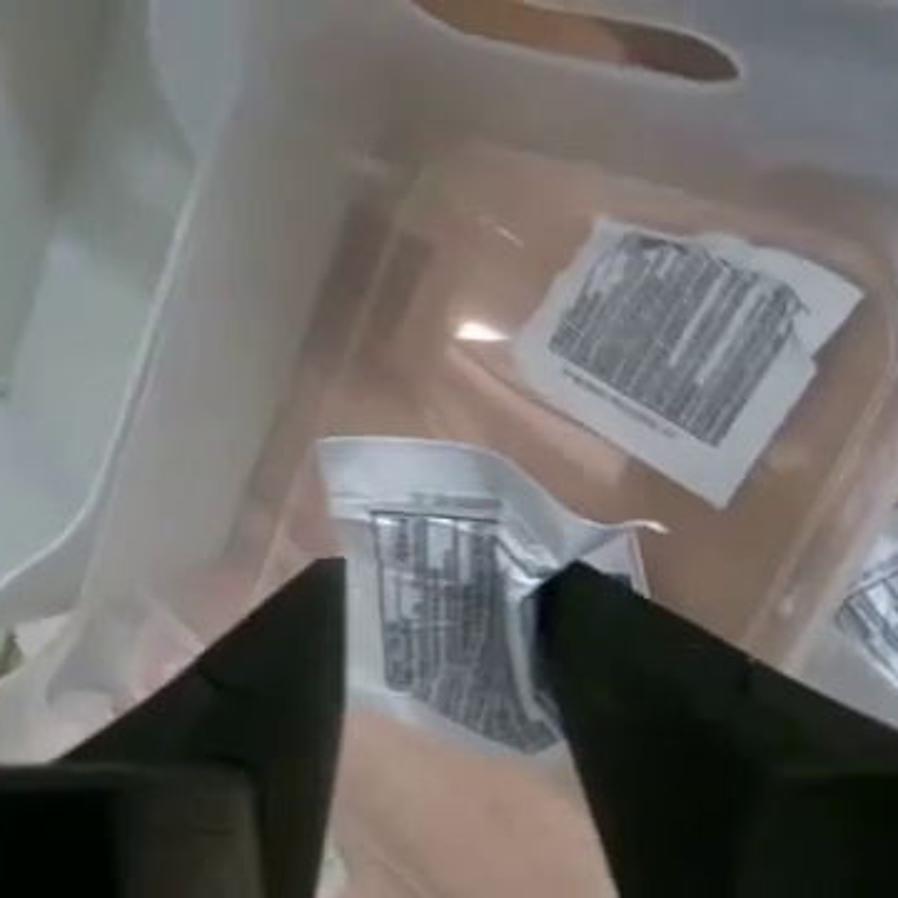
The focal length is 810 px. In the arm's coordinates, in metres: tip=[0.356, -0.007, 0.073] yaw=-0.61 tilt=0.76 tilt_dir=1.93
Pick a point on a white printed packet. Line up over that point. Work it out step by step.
White printed packet: at (445, 612)
Going straight down, the gripper lands at: (491, 583)
Gap right in the picture ≈ -0.007 m
Gap up in the picture ≈ -0.005 m
Picture right, in the arm's axes = (cos(yaw), sin(yaw)) = (cos(-0.61), sin(-0.61)) = (0.820, -0.573)
Picture up, in the arm's axes = (-sin(yaw), cos(yaw)) = (0.573, 0.820)
Move = gap right × picture right + gap up × picture up = -0.007 × (0.820, -0.573) + (-0.005) × (0.573, 0.820) = (-0.009, 0.000) m
New position = tip + move = (0.356, -0.007) + (-0.009, 0.000) = (0.347, -0.007) m
Length of the move = √((-0.009)² + 0.000²) = 0.009 m
Lined up before the move (within 0.02 m)? 0.009 < 0.02, so yes
